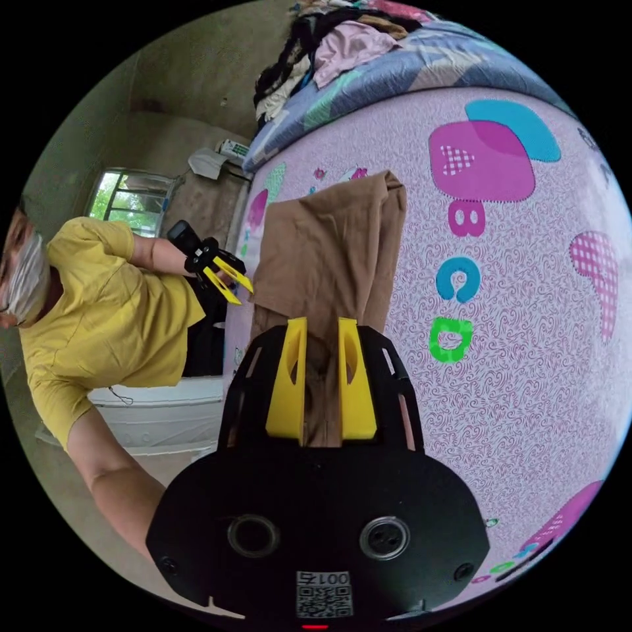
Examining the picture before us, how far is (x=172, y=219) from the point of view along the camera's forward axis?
141.3 centimetres

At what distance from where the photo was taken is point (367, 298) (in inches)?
6.50

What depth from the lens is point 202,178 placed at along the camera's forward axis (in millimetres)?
1438

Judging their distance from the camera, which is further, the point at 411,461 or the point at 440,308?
the point at 440,308

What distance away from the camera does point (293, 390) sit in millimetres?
74

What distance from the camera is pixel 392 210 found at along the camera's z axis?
0.500 feet

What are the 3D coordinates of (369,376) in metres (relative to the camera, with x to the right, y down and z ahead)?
(0.023, 0.024, 0.079)

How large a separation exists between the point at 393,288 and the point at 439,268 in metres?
0.045

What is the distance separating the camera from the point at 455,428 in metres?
0.112

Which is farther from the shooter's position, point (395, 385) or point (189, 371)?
point (189, 371)

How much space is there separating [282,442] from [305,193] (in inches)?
13.71

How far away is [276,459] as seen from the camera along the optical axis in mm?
45

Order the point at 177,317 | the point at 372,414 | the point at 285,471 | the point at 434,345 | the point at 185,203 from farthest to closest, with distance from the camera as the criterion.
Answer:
the point at 185,203
the point at 177,317
the point at 434,345
the point at 372,414
the point at 285,471

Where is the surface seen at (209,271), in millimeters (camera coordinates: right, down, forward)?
(-195, -92, 295)

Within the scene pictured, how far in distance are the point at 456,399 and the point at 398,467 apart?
0.116 m

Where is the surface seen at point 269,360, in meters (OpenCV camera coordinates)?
(-0.023, 0.018, 0.087)

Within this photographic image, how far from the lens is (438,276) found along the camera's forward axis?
12.9 cm

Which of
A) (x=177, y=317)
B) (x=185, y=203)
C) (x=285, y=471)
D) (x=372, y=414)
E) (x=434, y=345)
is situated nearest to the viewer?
(x=285, y=471)

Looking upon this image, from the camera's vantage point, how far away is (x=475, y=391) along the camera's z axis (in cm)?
10.5

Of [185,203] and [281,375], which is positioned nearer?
[281,375]

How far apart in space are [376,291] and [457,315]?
0.246 feet

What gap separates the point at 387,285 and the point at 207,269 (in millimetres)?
303
